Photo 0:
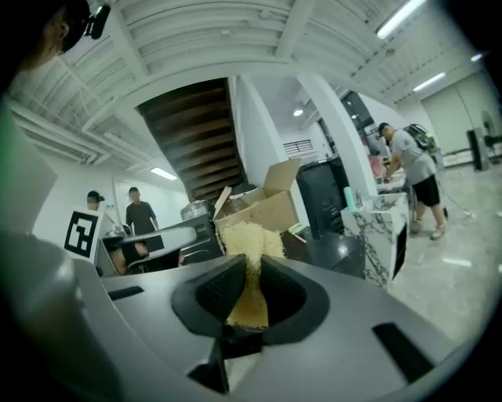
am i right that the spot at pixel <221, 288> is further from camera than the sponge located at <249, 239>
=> No
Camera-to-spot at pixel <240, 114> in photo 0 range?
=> 1.585 meters
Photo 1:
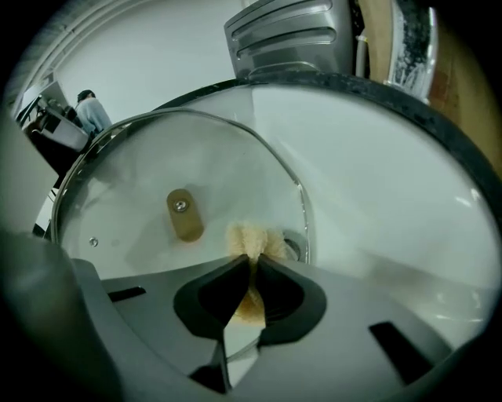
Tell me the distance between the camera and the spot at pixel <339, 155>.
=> 0.100 meters
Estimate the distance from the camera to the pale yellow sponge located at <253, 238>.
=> 0.110 meters
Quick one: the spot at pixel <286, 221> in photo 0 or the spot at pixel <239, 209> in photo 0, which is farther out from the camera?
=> The spot at pixel <239, 209> in photo 0
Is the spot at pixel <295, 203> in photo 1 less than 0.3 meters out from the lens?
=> Yes
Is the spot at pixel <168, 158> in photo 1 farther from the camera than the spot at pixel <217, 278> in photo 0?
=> Yes
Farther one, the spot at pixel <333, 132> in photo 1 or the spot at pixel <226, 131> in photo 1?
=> The spot at pixel <226, 131> in photo 1
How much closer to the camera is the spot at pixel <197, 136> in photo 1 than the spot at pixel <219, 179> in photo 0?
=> 2.322 meters
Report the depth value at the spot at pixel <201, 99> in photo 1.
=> 0.154 meters
